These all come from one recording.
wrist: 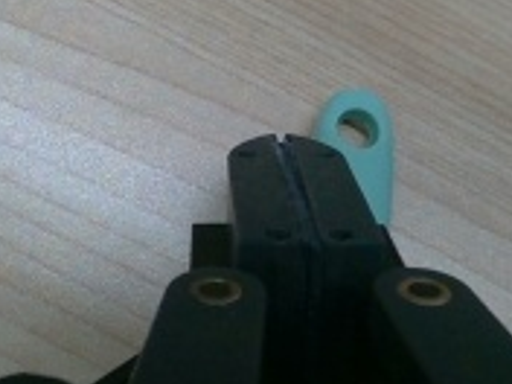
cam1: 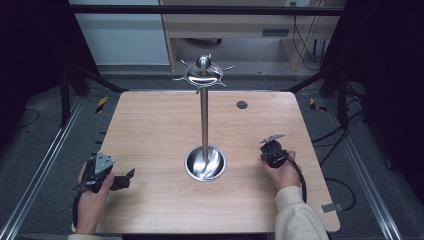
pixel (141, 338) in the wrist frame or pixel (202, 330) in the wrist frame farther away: Pixel (141, 338) in the wrist frame.
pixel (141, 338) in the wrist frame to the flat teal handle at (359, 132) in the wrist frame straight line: 0.06 meters.
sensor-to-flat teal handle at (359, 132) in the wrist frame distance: 0.13 meters.
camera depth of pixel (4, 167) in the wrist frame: 0.11 meters.
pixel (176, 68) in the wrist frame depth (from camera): 0.12 meters.
